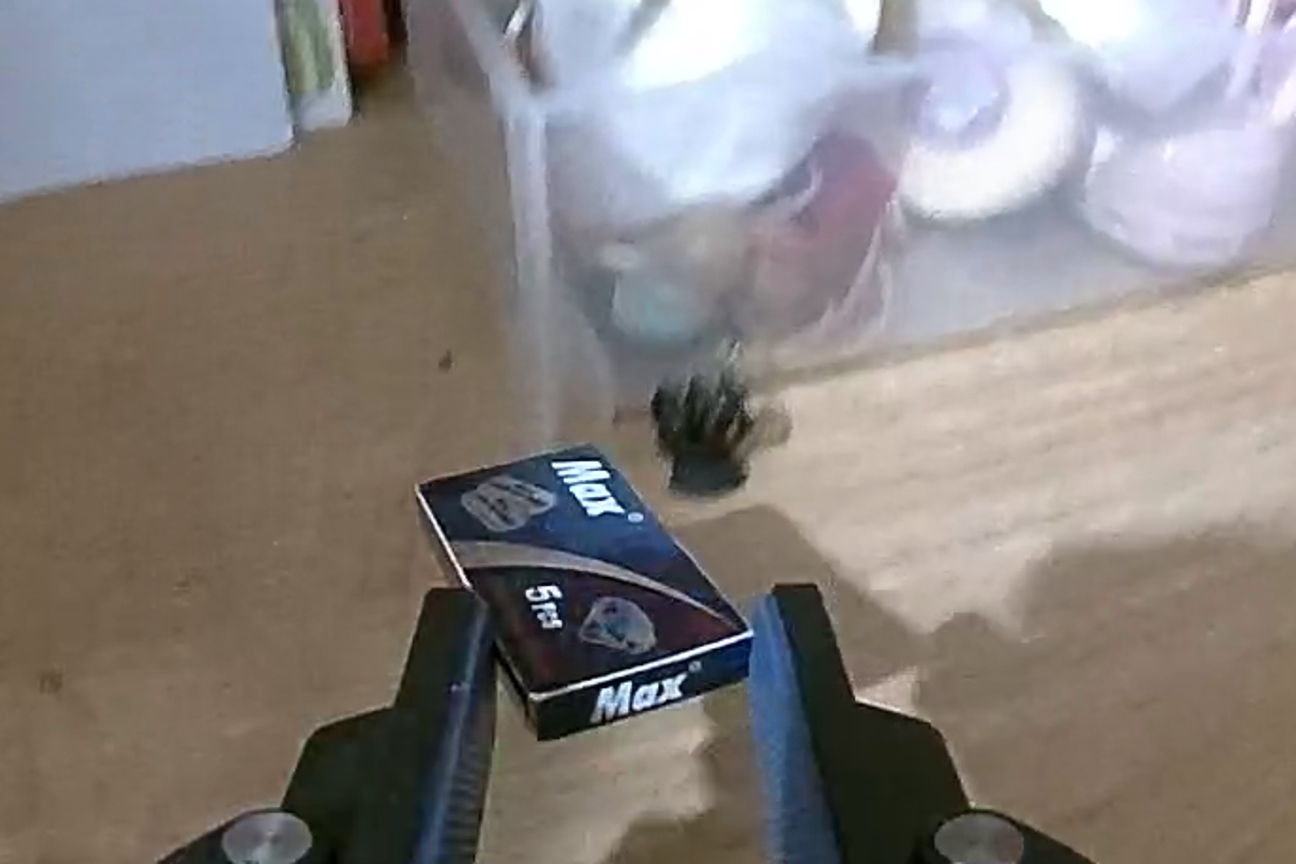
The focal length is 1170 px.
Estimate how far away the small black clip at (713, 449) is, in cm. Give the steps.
True span ≈ 2.4 cm
Edges: (691, 375), (726, 493)
Span in the image = √((726 − 691)² + (493 − 375)²) = 123 px
Depth = focal length × true span ÷ span in the image = 1170 × 2.4 ÷ 123 = 22.8 cm
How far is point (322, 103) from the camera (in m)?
0.354
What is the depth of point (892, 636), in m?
0.195
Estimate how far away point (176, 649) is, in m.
0.193
